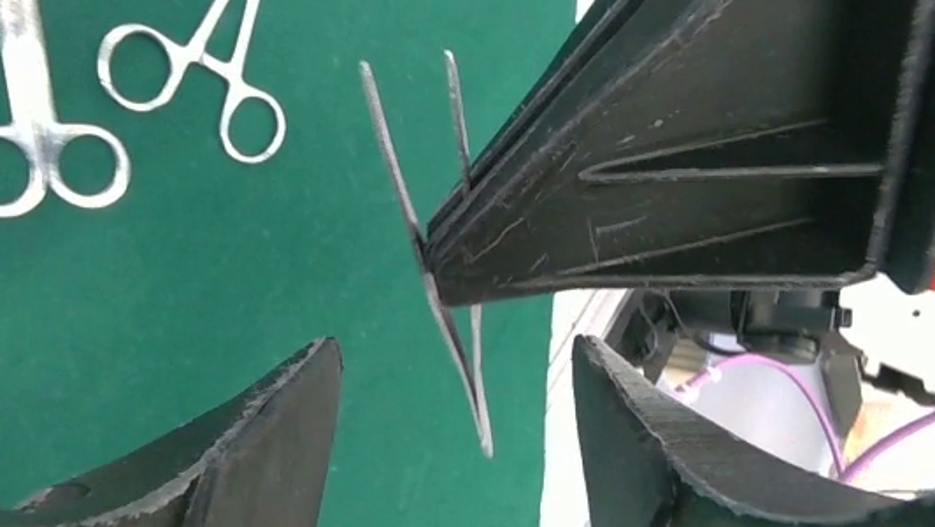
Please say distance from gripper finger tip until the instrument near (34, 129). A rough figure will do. About 175 millimeters straight-line.
